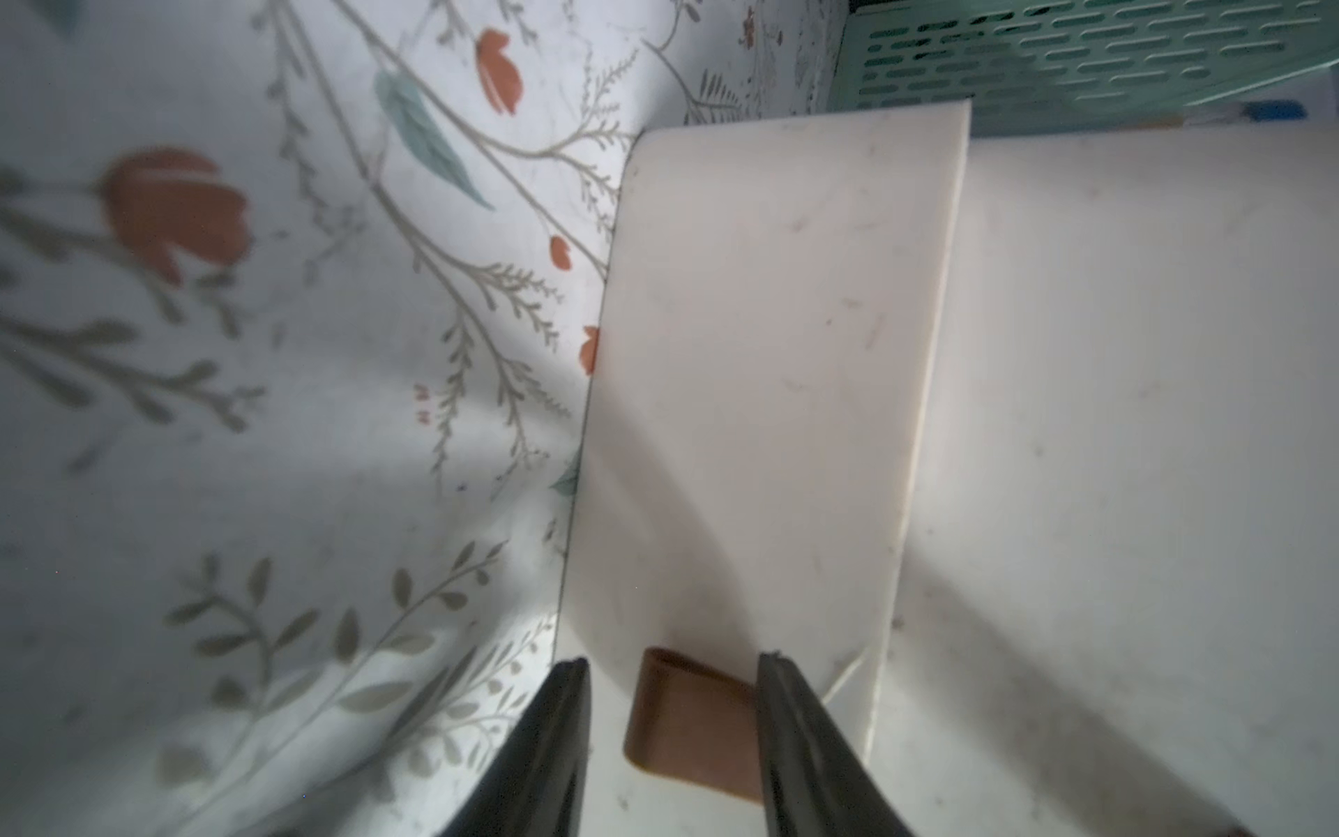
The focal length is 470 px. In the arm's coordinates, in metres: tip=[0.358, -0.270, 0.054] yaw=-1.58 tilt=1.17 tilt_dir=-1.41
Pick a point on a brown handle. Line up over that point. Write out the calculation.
Brown handle: pixel (687, 723)
Where the gripper would land: (657, 679)
Error right in the image ≈ 0.001 m
Error up in the image ≈ -0.009 m
Image right, in the arm's axes = (cos(yaw), sin(yaw)) = (cos(-1.58), sin(-1.58)) = (-0.009, -1.000)
Image up, in the arm's axes = (-sin(yaw), cos(yaw)) = (1.000, -0.009)
Move = error right × image right + error up × image up = 0.001 × (-0.009, -1.000) + (-0.009) × (1.000, -0.009) = (-0.009, -0.001) m
Target = tip + move = (0.358, -0.270) + (-0.009, -0.001) = (0.349, -0.271) m
Length of the move = √((-0.009)² + (-0.001)²) = 0.009 m
Lined up before moving (within 0.02 m)? 0.009 < 0.02, so yes
